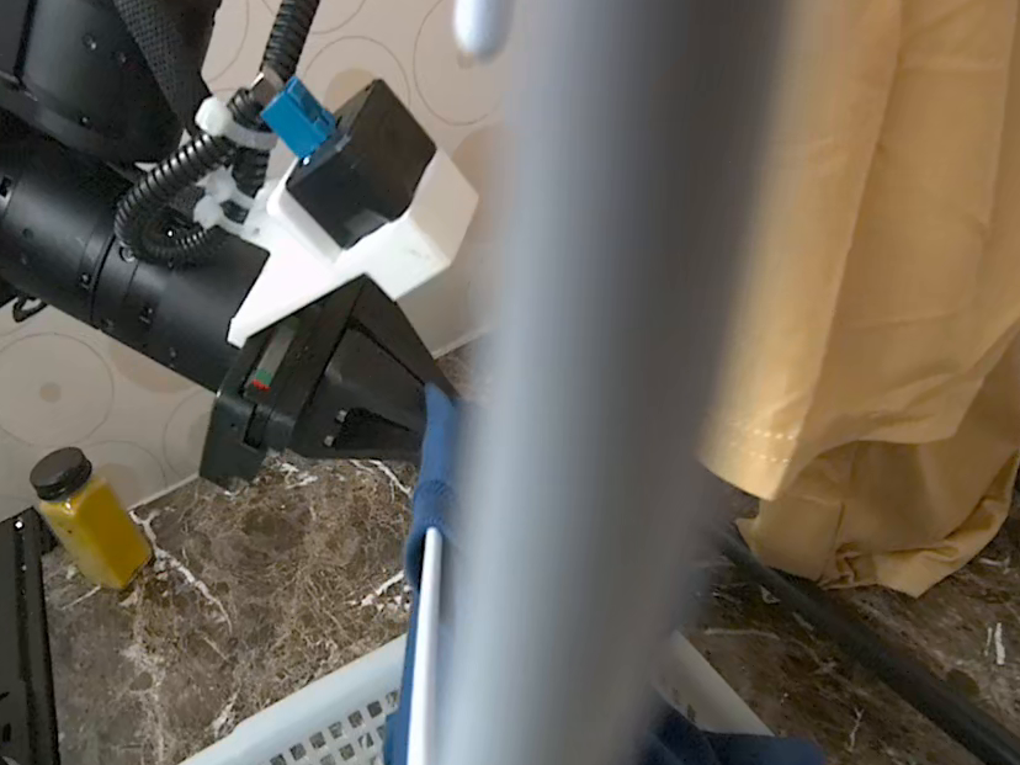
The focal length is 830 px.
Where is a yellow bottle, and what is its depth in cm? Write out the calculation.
Location: (81, 509)
Endpoints: (45, 457), (130, 580)
Size in the image = sqrt((130 - 45)^2 + (580 - 457)^2) = 150 px
Real size: about 11.1 cm
Depth = focal length * real size / size in the image = 830 * 11.1 / 150 = 61.4 cm
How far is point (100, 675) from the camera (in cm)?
59.9
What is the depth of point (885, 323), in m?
0.23
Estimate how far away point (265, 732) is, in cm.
39.4
